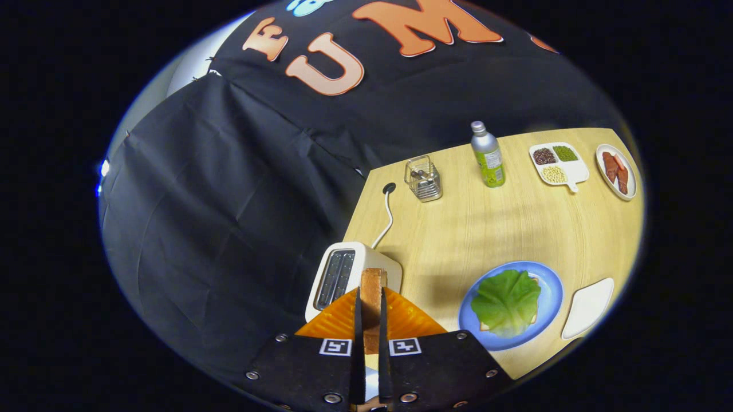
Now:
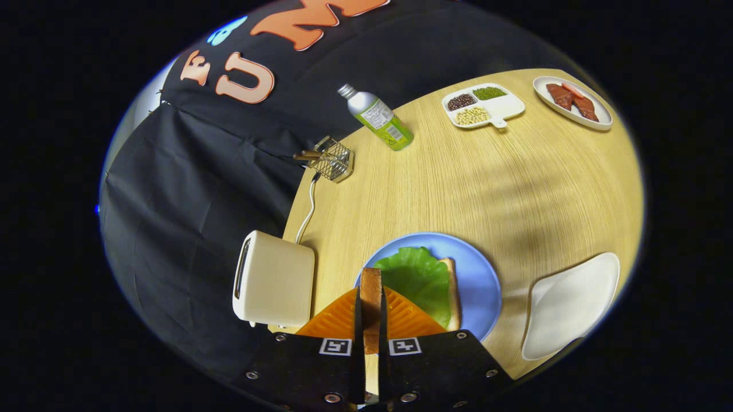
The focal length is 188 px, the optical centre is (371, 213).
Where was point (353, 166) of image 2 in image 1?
[442, 190]
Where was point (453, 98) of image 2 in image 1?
[537, 149]
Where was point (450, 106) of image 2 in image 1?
[536, 158]
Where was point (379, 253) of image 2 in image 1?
[489, 273]
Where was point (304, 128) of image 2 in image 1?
[371, 133]
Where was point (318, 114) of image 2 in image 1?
[395, 123]
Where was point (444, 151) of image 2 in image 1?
[532, 199]
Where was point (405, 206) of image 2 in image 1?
[502, 239]
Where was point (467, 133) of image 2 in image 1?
[549, 188]
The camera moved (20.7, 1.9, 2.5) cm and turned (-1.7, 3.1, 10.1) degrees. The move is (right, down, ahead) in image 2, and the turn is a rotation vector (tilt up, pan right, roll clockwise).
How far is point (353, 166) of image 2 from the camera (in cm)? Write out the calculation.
In image 1: (442, 190)
Lens distortion: too large to triangulate
Depth by eye ≈ 49.5 cm
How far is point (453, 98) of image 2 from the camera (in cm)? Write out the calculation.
In image 1: (537, 149)
Lens distortion: too large to triangulate
Depth by eye ≈ 32.2 cm
